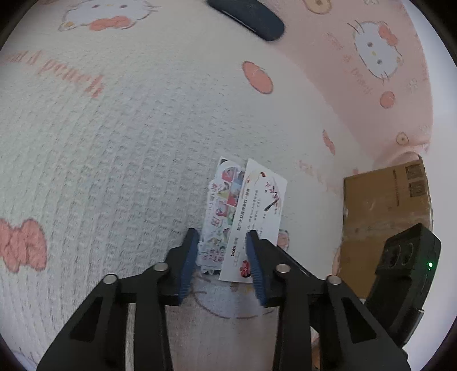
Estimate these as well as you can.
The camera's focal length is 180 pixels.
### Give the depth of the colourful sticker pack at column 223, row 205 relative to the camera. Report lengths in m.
0.139 m

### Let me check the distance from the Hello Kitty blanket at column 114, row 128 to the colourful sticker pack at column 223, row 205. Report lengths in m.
0.101 m

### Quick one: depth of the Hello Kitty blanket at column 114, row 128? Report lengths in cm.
9.9 cm

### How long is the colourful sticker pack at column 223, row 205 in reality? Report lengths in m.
0.094 m

